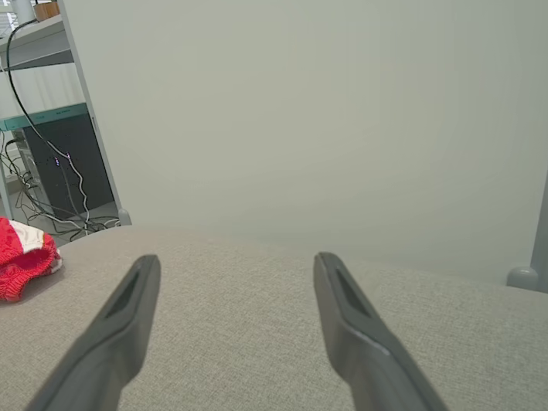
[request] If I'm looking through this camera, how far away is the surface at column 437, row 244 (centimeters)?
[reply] roughly 65.0 centimeters
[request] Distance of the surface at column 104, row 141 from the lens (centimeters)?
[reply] roughly 97.8 centimeters
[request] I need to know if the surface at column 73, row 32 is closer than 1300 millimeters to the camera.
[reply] yep
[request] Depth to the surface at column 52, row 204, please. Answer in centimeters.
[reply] roughly 151.5 centimeters
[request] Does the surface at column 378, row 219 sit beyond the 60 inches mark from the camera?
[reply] nope
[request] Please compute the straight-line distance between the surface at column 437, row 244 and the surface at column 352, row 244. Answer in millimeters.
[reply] roughly 142 millimeters
